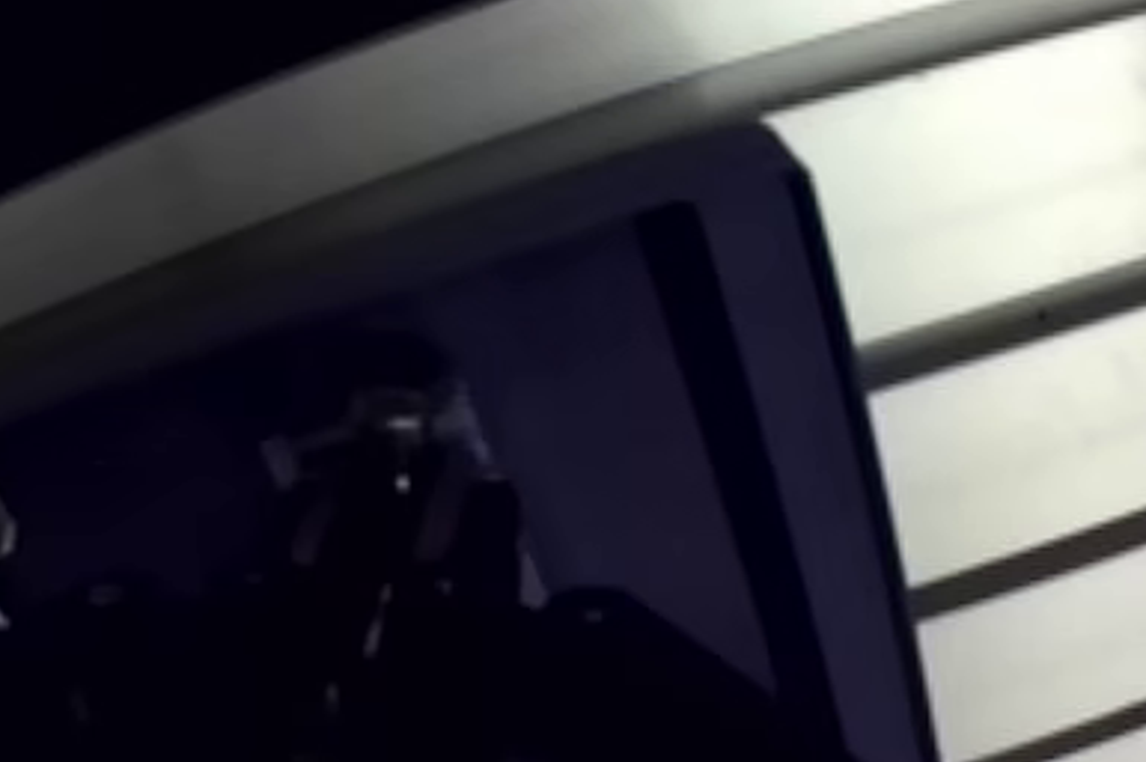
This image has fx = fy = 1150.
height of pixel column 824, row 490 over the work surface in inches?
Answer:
Its height is 1.1 in.
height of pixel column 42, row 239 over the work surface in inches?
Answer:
Its height is 0.0 in.
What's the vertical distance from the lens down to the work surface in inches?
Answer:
It's 6.6 in up.
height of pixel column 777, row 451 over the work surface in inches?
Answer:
Its height is 1.1 in.
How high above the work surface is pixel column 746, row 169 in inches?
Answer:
Its height is 1.1 in.
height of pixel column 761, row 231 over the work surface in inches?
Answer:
Its height is 1.1 in.
